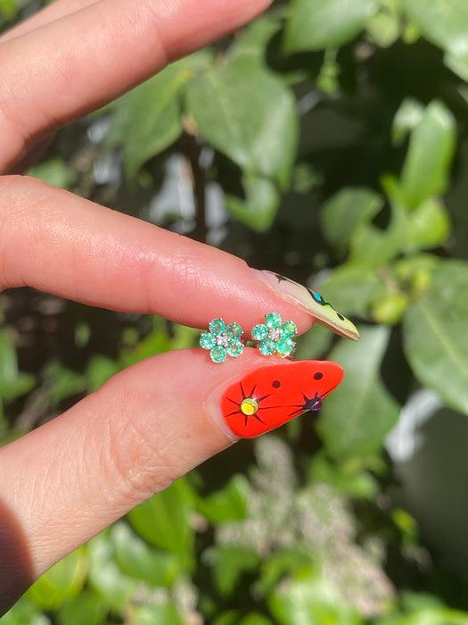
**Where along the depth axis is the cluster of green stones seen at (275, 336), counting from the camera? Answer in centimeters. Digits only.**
14.9

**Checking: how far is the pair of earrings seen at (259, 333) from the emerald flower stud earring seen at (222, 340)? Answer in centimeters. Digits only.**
0.7

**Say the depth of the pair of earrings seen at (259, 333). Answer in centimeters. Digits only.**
14.9

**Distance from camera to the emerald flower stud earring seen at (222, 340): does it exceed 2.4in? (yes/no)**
Yes.

